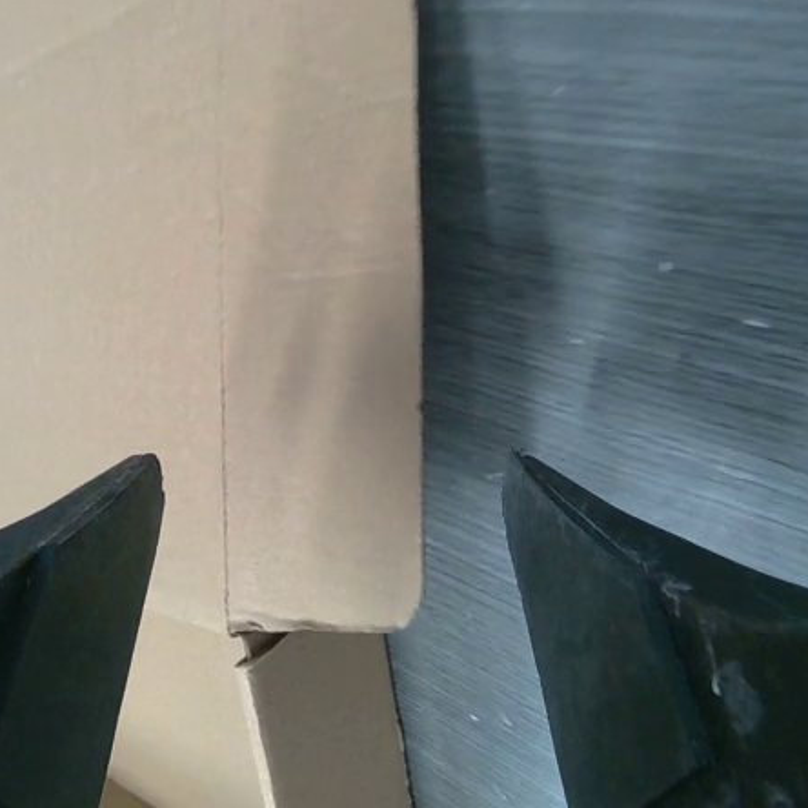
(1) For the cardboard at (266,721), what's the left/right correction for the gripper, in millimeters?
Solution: Left by 17 mm.
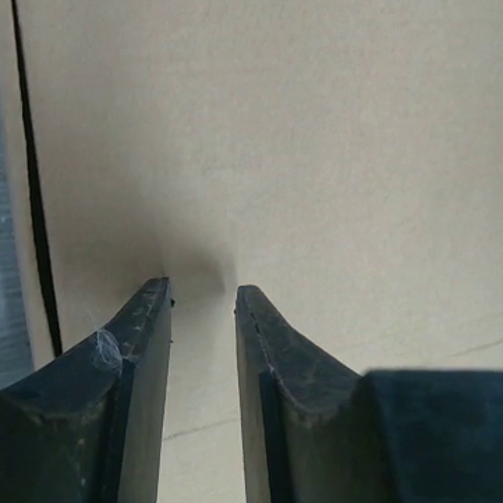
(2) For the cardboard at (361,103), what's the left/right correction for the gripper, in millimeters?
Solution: Right by 47 mm.
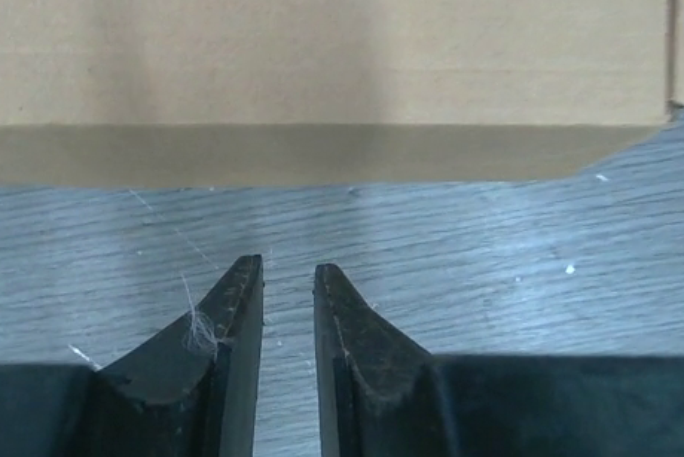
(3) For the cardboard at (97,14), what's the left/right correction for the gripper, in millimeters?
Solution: Left by 44 mm.
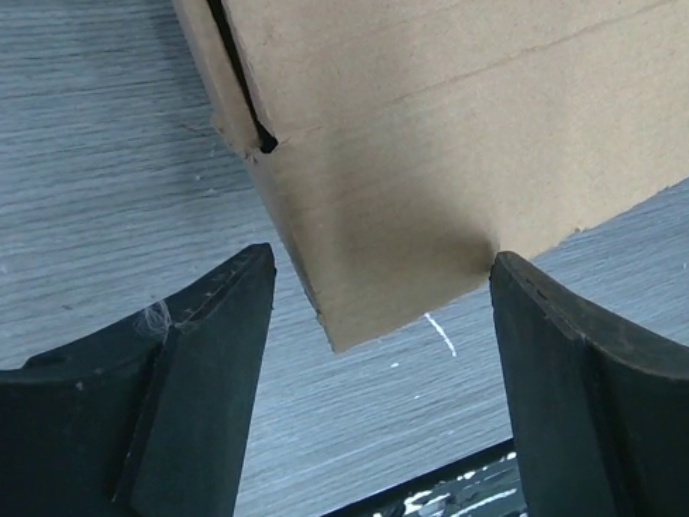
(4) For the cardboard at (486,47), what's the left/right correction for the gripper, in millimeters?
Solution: Right by 27 mm.
